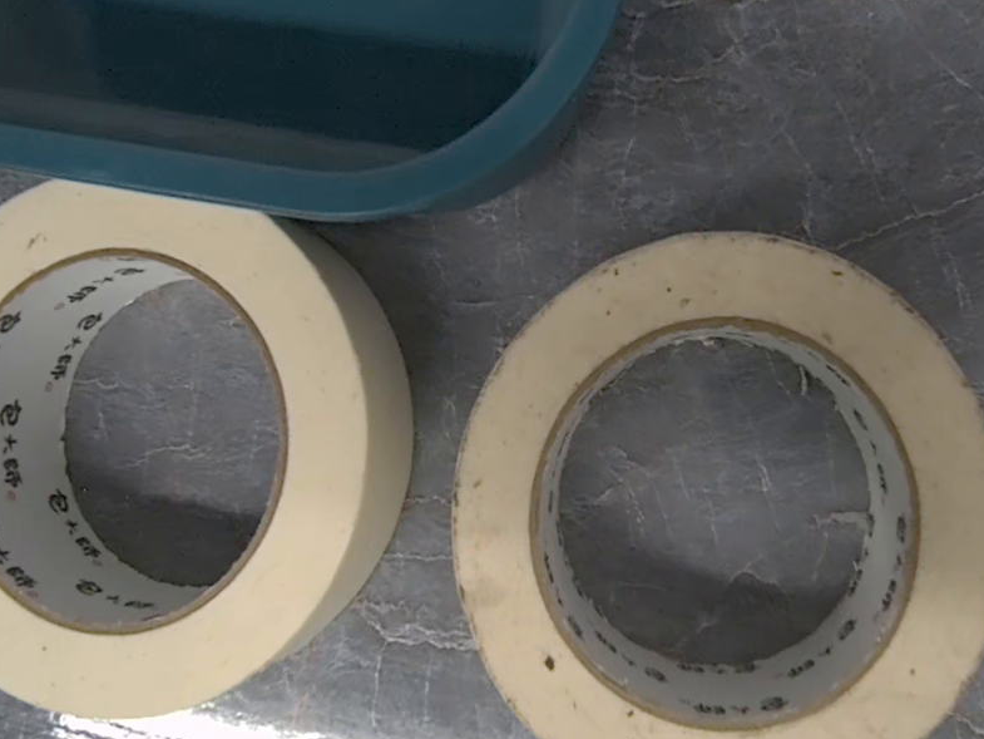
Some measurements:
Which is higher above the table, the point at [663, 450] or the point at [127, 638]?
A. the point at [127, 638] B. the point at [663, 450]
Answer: A
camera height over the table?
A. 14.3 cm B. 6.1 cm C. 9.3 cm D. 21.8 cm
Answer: D
